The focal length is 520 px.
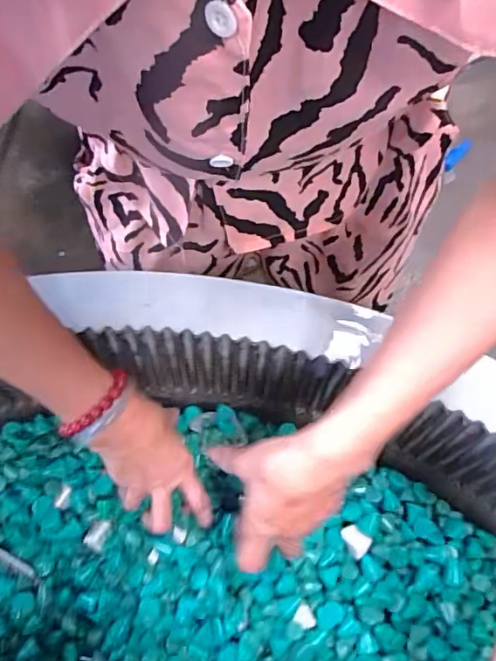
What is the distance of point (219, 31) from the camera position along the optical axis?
0.619 ft

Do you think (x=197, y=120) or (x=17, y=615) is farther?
(x=17, y=615)

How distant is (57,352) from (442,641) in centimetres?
40.4

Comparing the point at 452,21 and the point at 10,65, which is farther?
the point at 10,65

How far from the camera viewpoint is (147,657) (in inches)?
18.51

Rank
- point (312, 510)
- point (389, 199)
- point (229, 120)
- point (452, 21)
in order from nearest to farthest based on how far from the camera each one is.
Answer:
point (452, 21)
point (229, 120)
point (312, 510)
point (389, 199)

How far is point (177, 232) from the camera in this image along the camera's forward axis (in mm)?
436

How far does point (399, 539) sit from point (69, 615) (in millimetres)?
315

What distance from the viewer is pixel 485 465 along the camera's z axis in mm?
436

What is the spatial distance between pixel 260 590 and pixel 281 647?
5.1 centimetres

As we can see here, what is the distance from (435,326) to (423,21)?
159mm

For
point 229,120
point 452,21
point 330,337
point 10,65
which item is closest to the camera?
point 452,21

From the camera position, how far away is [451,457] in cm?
46.0

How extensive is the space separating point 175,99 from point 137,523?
1.290ft

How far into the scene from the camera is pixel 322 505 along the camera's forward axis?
0.36 m

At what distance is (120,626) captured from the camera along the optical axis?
1.563ft

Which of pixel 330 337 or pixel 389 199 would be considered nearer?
pixel 330 337

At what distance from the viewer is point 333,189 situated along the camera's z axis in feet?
1.36

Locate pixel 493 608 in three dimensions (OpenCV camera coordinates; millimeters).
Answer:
(219, 248, 460)

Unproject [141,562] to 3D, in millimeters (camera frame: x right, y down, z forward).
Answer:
(-100, 217, 477)

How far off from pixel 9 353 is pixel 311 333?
22.5 cm

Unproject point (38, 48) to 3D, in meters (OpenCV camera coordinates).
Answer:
(-0.073, -0.098, 0.182)

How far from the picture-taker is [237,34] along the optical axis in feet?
0.61
